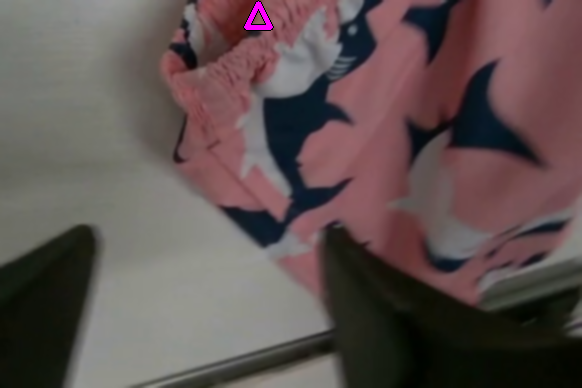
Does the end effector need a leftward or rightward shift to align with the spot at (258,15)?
The spot at (258,15) is positioned to the gripper's right.
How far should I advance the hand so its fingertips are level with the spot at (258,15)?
Depth-wise, along the approach, the spot at (258,15) lies in front of the fingers by 7.9 cm.
